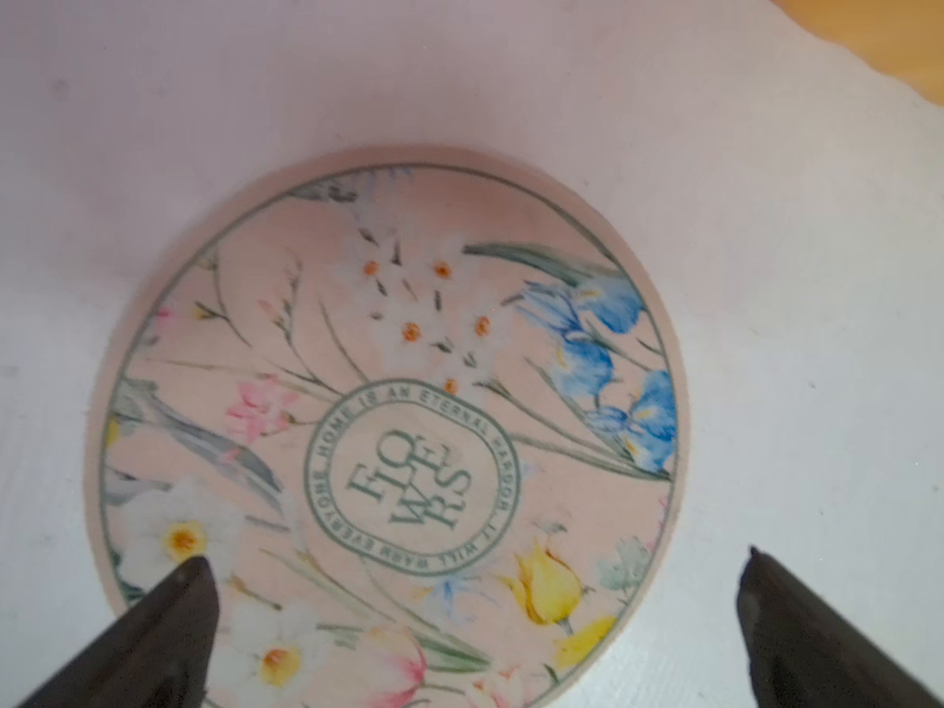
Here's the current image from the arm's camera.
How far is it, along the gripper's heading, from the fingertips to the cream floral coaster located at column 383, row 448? 5.6 centimetres
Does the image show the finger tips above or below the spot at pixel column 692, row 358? below
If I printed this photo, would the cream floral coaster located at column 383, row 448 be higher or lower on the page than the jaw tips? higher
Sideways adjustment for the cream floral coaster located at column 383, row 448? 2.5 centimetres to the left
